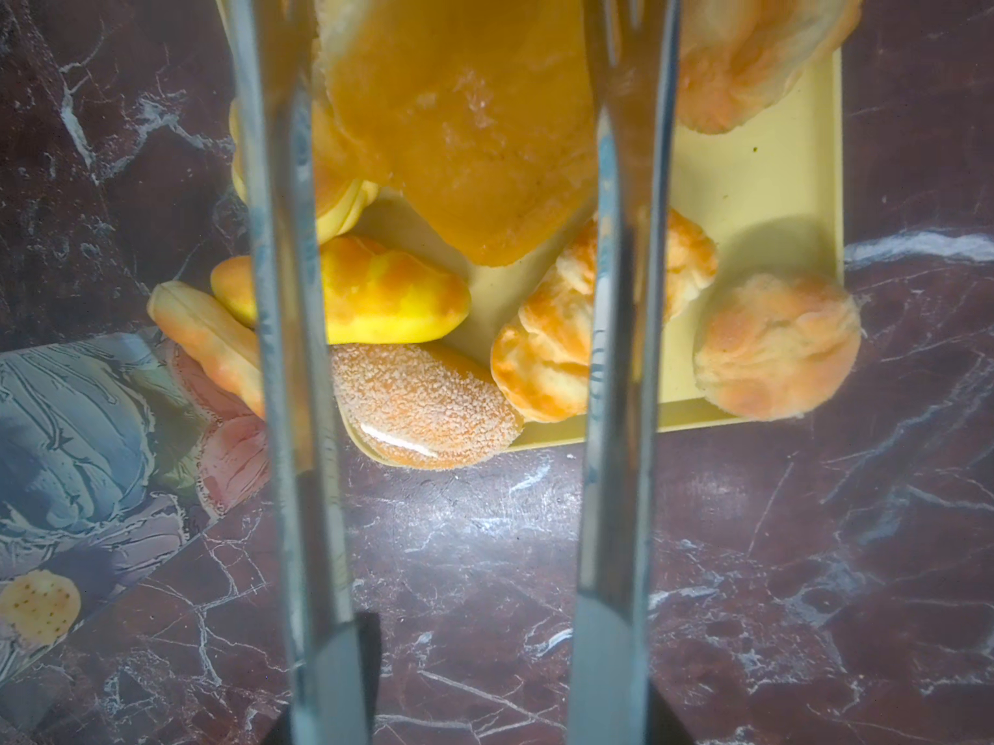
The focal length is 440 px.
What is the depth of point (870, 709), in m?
0.273
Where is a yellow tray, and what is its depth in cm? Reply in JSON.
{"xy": [758, 180], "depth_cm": 20.5}
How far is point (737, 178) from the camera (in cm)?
20.7
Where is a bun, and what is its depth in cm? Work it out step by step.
Location: (780, 326)
Edge pixels: (775, 418), (780, 276)
Size in the image = sqrt((780 - 775)^2 + (418 - 276)^2) = 142 px
Real size: about 6.0 cm
Depth = focal length * real size / size in the image = 440 * 6.0 / 142 = 18.6 cm
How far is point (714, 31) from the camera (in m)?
0.155
